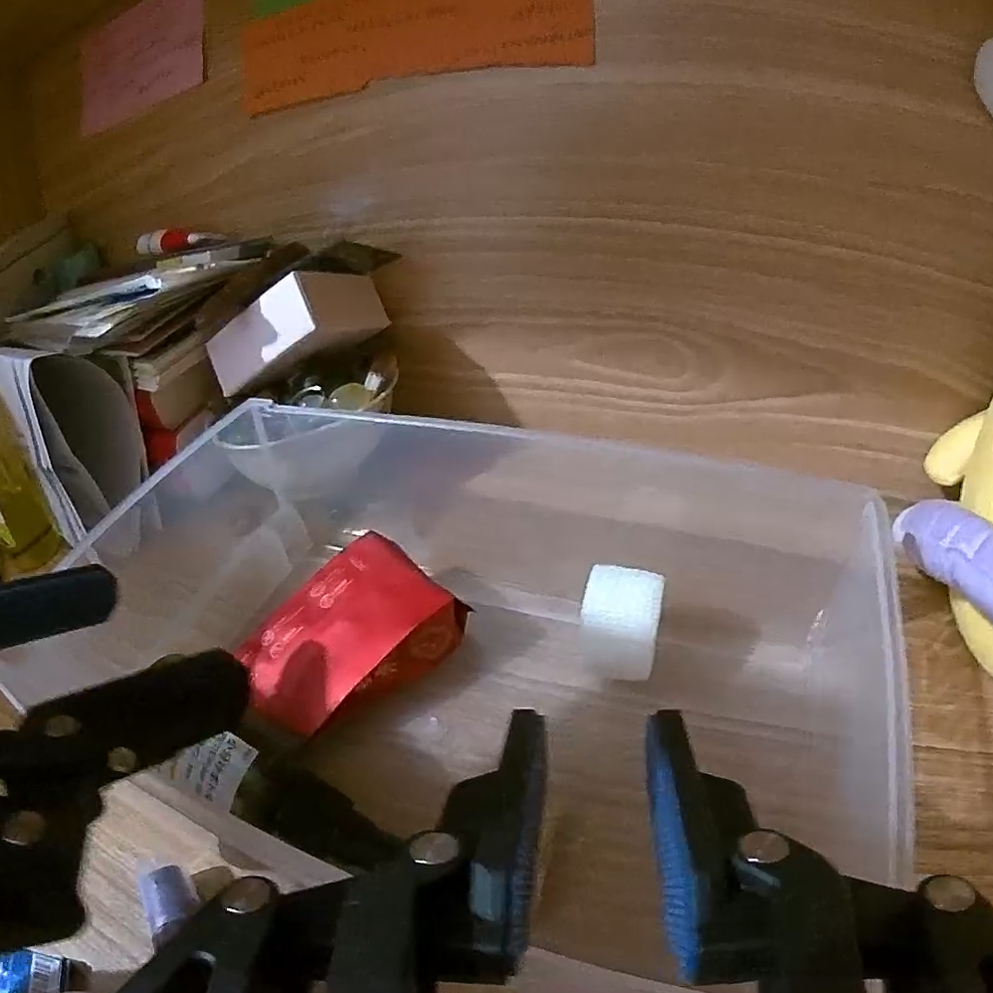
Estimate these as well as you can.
Trimming a strip off just one side edge, which side, right or left, would you crop to cut out the white roll but keep the red packet at 370,622?
[A] left
[B] right
[B]
If this photo were flipped vertically, top to bottom, would the red packet at 370,622 be on the left or right side of the white roll?
[A] left
[B] right
[A]
